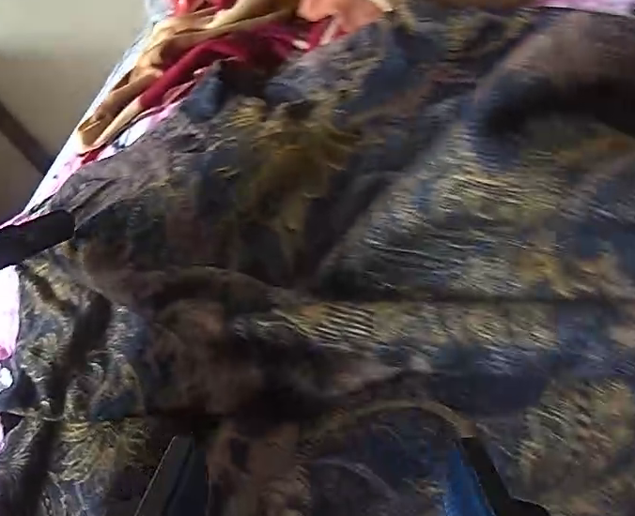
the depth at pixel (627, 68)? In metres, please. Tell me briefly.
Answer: From the viewpoint of this photo, pixel (627, 68) is 0.17 metres away.
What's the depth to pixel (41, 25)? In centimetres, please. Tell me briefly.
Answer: From the viewpoint of this photo, pixel (41, 25) is 142 centimetres away.
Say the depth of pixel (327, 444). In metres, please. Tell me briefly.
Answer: Along the camera's viewing axis, pixel (327, 444) is 0.22 metres out.
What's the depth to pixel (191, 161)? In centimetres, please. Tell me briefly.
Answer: The distance between the lens and pixel (191, 161) is 32 centimetres.
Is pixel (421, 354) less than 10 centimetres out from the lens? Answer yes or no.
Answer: no
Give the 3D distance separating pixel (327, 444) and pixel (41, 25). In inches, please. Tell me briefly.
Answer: The estimated distance from pixel (41, 25) to pixel (327, 444) is 63 inches.
